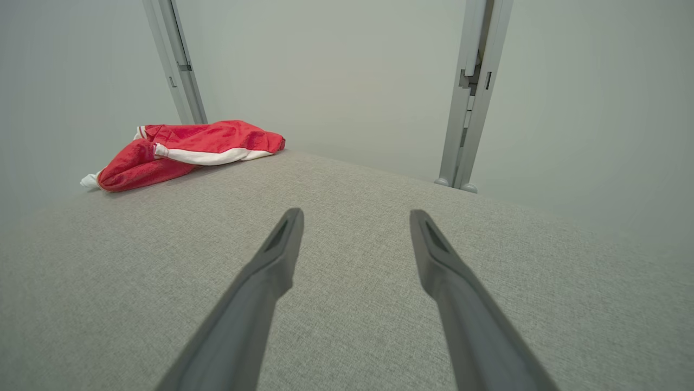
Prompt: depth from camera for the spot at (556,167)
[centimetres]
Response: 55.8 centimetres

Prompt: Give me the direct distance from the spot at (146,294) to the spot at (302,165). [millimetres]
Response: 293 millimetres

